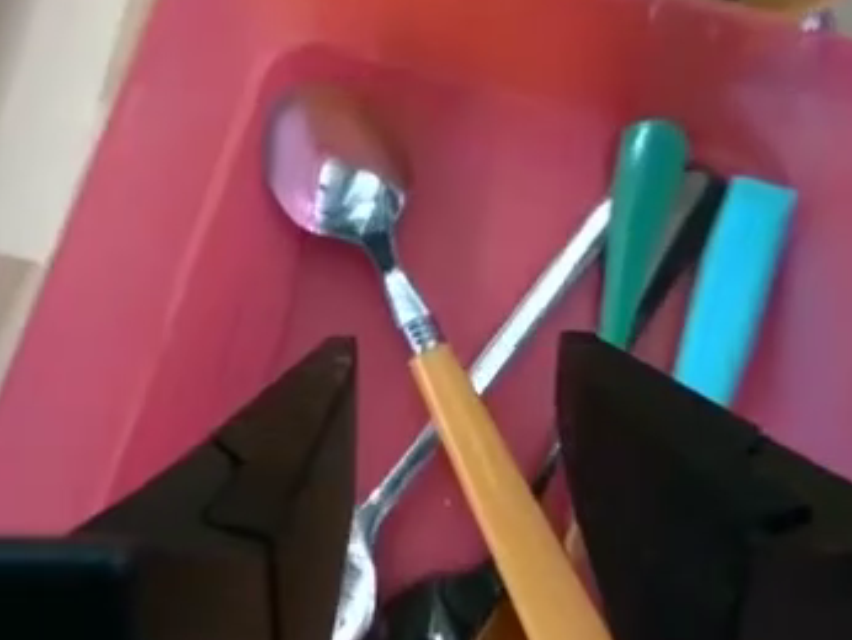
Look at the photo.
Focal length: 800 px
Prompt: Seen in this image, does the gripper lie left or right of the green-handled utensil seen at (651, 161)?
Response: Left.

Prompt: Would a person carrying the spoon seen at (333, 166) over to the green-handled utensil seen at (651, 161) have to move it toward the right or the left side of the photo?
Response: Right.

Prompt: Would the fingertips move past the spoon seen at (333, 166) with the gripper advancing 5.9 cm?
Response: No.

